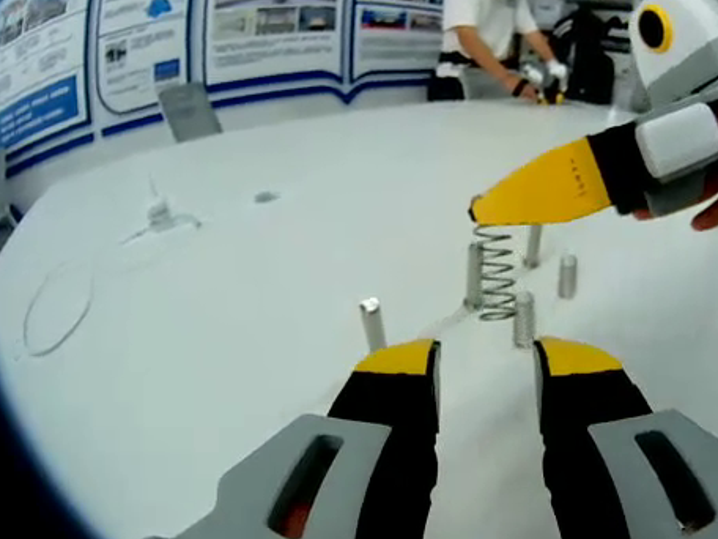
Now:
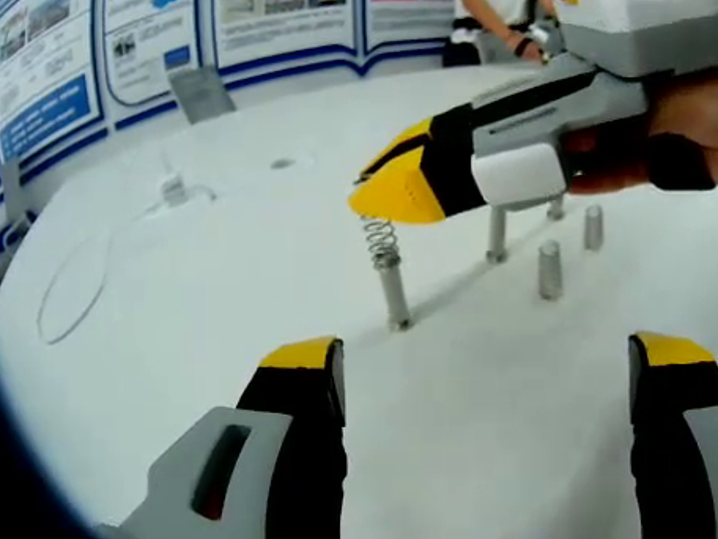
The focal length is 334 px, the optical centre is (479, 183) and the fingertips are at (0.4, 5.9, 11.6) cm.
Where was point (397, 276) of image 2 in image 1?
[378, 321]
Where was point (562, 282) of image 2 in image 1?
[536, 328]
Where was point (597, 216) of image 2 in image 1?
[572, 266]
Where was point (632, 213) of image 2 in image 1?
[607, 262]
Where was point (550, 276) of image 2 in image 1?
[524, 323]
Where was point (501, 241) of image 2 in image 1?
[478, 290]
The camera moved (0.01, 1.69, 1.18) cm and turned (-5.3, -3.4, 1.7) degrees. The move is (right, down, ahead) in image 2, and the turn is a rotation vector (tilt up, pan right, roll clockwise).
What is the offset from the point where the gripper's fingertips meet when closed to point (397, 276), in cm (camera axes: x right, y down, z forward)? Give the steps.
Match in image 1: (378, 321)
Lens distortion: too large to triangulate
Depth by eye ≈ 17.5 cm
Right of the camera ≈ -4.5 cm
Down from the camera ≈ 5.1 cm
From the fingertips = (right, down, depth) - fingertips = (-4.5, 5.1, 17.5) - (0.4, 5.9, 11.6) = (-4.9, -0.8, 5.9) cm
Between the fingers? no
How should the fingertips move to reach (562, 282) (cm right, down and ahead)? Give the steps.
Match in image 1: (536, 328)
Lens distortion: too large to triangulate
Depth by eye ≈ 23.2 cm
Right of the camera ≈ 6.1 cm
Down from the camera ≈ 7.3 cm
From the fingertips = (right, down, depth) - fingertips = (6.1, 7.3, 23.2) - (0.4, 5.9, 11.6) = (5.7, 1.4, 11.6) cm
Between the fingers? no
